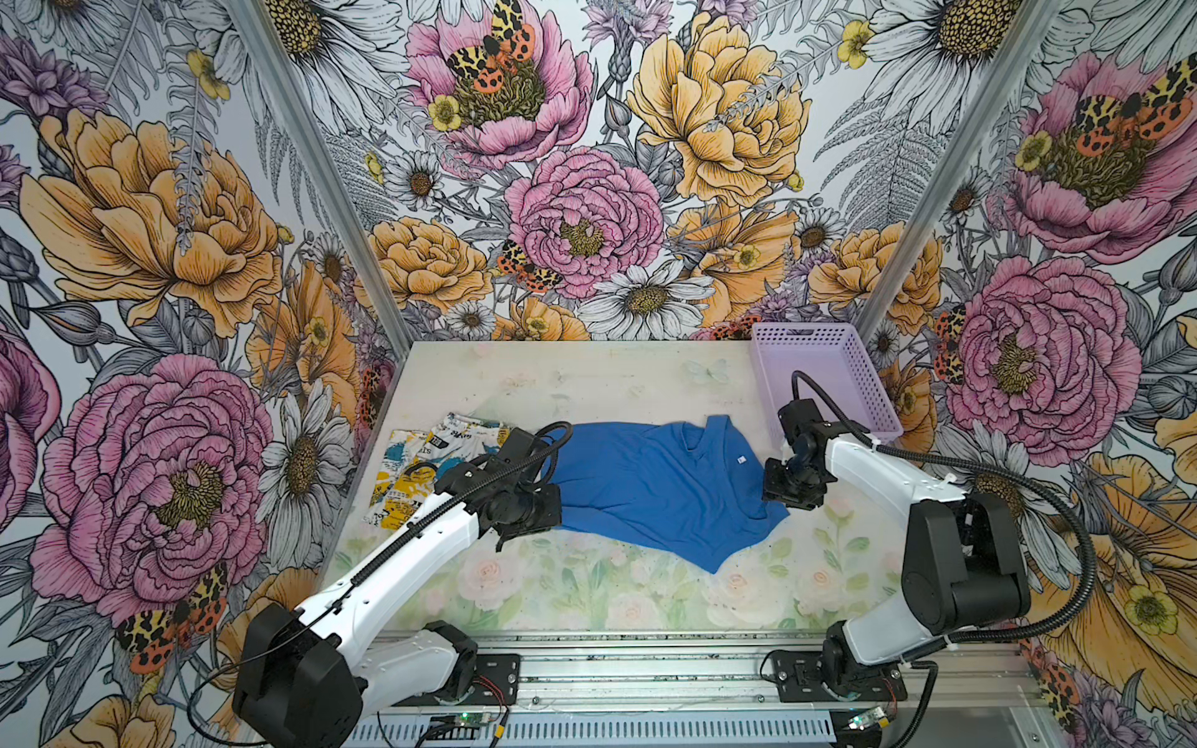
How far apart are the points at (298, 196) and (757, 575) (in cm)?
108.0
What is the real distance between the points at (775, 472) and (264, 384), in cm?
87.1
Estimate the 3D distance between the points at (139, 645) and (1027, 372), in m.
1.300
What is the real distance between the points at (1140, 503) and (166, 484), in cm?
124.3
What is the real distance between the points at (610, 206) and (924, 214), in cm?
64.7
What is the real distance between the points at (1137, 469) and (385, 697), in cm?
96.2
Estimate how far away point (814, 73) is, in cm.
81.0
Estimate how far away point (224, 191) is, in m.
0.688
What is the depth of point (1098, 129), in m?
0.655
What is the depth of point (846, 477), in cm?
62.9
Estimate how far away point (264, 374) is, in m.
0.771
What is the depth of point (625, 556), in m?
0.886
